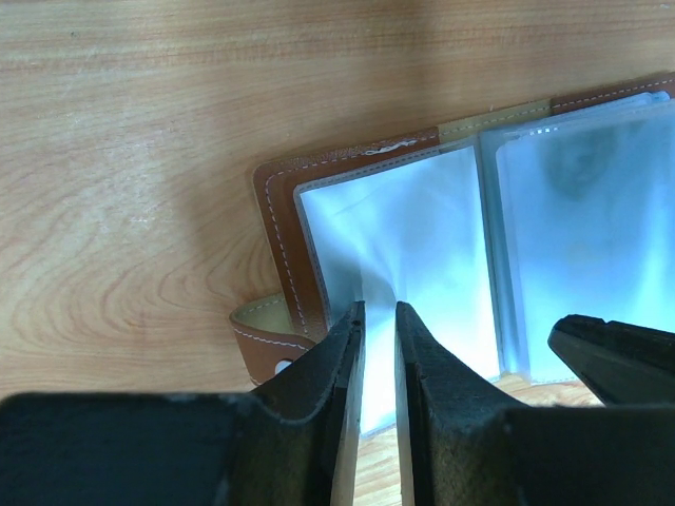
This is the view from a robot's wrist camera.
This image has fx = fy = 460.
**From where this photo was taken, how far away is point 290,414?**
~0.066 m

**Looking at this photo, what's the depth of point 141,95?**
~0.124 m

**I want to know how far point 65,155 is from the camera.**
~0.124 m

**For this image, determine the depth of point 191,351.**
~0.148 m

